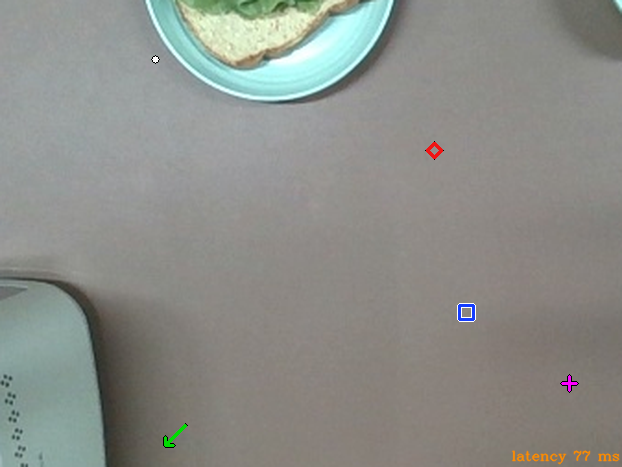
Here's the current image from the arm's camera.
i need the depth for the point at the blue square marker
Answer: 23.6 inches
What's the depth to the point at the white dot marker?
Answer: 24.3 inches
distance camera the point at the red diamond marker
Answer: 23.2 inches
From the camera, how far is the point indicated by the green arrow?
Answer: 25.9 inches
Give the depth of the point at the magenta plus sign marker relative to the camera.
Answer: 23.3 inches
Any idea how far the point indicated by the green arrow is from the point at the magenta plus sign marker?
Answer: 14.5 inches
